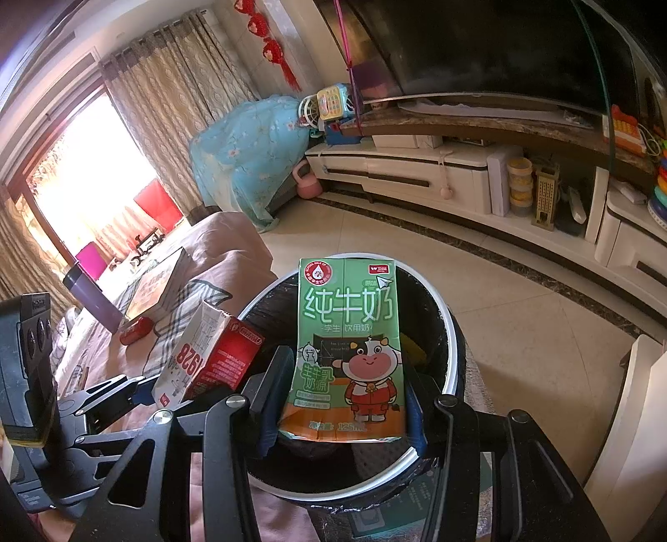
(1) How far away from the viewer does the spot at (307, 405) sit? No need to be exact. Reply in plain English.
Solution: 94 mm, roughly.
(2) Give the depth of the spot at (259, 401) relative to the camera. No need to be exact. Reply in plain English.
Solution: 79 mm.
(3) Is the spot at (138, 181) or is the spot at (425, 78) the farther one from the camera? Reply in plain English.
Solution: the spot at (138, 181)
(4) Estimate the camera's range to the spot at (556, 324). No need to be exact. Reply in plain English.
Solution: About 527 mm from the camera.
(5) From the camera's viewpoint, is the spot at (327, 224) closer in than the spot at (485, 229)? Yes or no?
Solution: no
(6) What's the distance between the spot at (425, 78) and the spot at (327, 224)? No need to be exact. Reply in plain English.
Solution: Roughly 895 mm.
